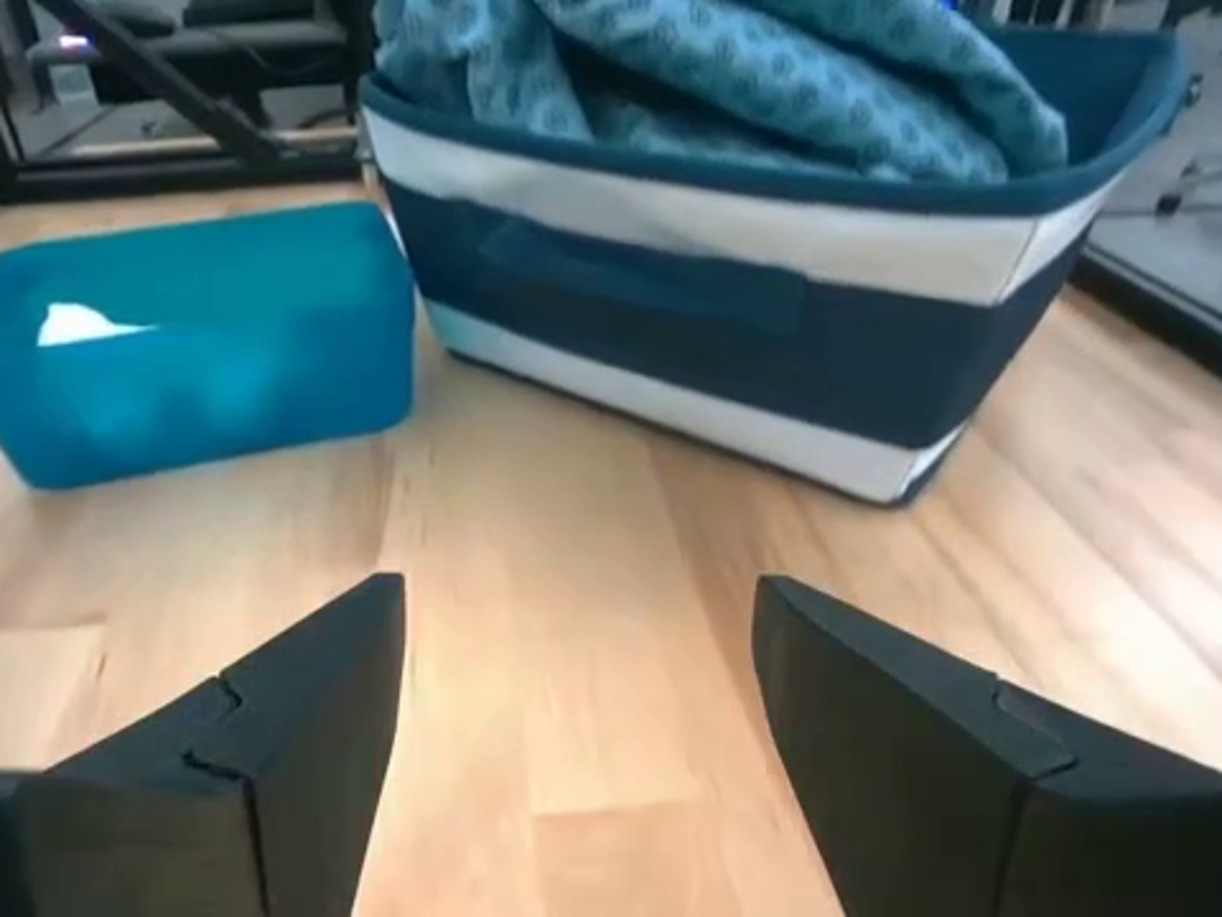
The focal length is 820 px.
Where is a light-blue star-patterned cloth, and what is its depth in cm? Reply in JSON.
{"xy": [854, 87], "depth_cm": 29.7}
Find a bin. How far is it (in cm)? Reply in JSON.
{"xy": [785, 309], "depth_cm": 27.2}
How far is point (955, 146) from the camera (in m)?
0.314
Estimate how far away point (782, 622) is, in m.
0.096
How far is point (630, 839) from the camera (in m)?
0.215
